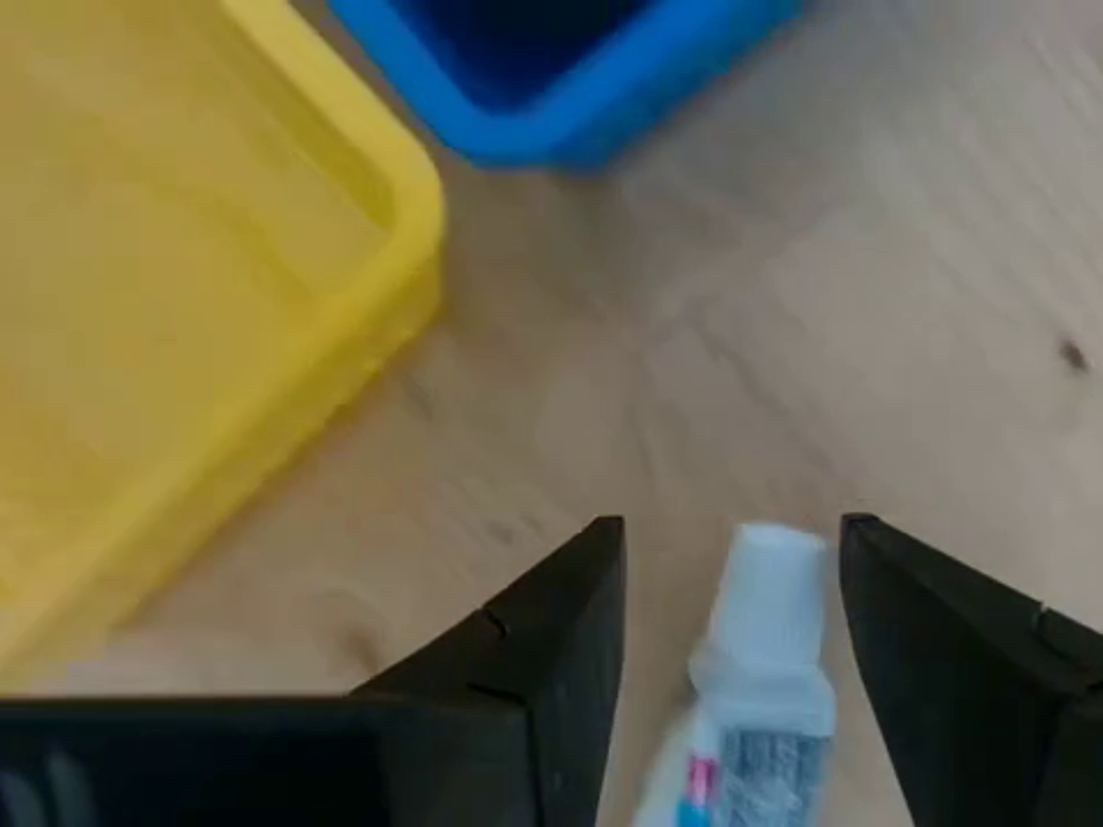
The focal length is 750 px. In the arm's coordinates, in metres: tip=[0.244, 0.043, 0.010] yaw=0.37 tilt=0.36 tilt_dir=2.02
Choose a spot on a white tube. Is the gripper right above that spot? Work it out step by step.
White tube: pixel (759, 632)
Going straight down, the gripper lands at: (722, 522)
Error right in the image ≈ 0.006 m
Error up in the image ≈ -0.015 m
Image right, in the arm's axes = (cos(yaw), sin(yaw)) = (cos(0.37), sin(0.37)) = (0.932, 0.362)
Image up, in the arm's axes = (-sin(yaw), cos(yaw)) = (-0.362, 0.932)
Move = error right * image right + error up * image up = 0.006 * (0.932, 0.362) + (-0.015) * (-0.362, 0.932) = (0.011, -0.012) m
Target = tip + move = (0.244, 0.043) + (0.011, -0.012) = (0.255, 0.031) m
Length of the move = sqrt(0.011^2 + (-0.012)^2) = 0.016 m
Lined up (within 0.02 m)? 0.016 < 0.02, so yes
